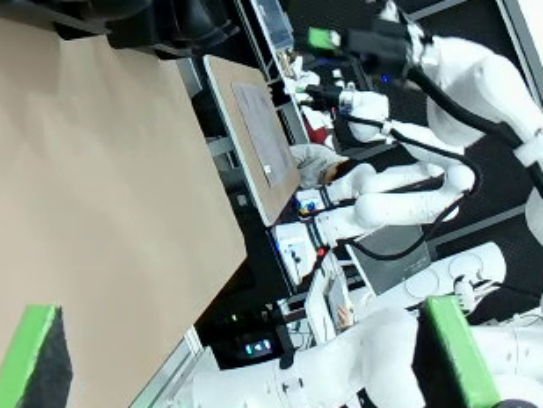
Which is closer to where the photo was taken from, the spot at pixel 496,164 or the spot at pixel 39,255?
=> The spot at pixel 39,255.
Looking at this photo, is the spot at pixel 108,305 or the spot at pixel 9,173 farther from where the picture was taken?
=> The spot at pixel 108,305.
How far off is the spot at pixel 185,217 from whoever took this picture?
=> 93.4 cm.
Could you work out the distance between the spot at pixel 185,217 and the spot at pixel 108,305?
=> 33.2 cm.
How far is it from the spot at pixel 118,356 over to the spot at pixel 496,164?
=> 445.8 cm.
The spot at pixel 39,255 and the spot at pixel 153,356: distance?
=> 20.3 cm.
So how far away from us is the spot at pixel 153,356 in this picture?
=> 67.0 cm.
please estimate depth for the spot at pixel 118,356
=> 59.6 cm.
